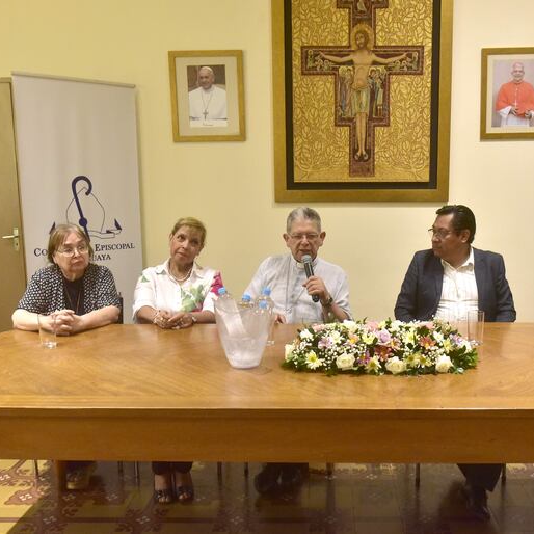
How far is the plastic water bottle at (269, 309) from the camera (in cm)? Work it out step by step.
Endpoints: (264, 287), (272, 344)
Real size ≈ 18.6 cm
Apparent size = sqrt((272 - 264)^2 + (344 - 287)^2) = 58 px
Focal length ≈ 530 px
Depth = focal length * real size / apparent size = 530 * 18.6 / 58 = 170.0 cm
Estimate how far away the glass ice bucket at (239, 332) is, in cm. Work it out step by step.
Endpoints: (243, 301), (243, 369)
Real size ≈ 21.1 cm
Apparent size = 369 - 301 = 68 px
Depth = focal length * real size / apparent size = 530 * 21.1 / 68 = 164.5 cm
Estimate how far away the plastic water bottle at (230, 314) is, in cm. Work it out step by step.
Endpoints: (218, 288), (241, 334)
Real size ≈ 16.0 cm
Apparent size = sqrt((241 - 218)^2 + (334 - 288)^2) = 51 px
Depth = focal length * real size / apparent size = 530 * 16.0 / 51 = 166.3 cm
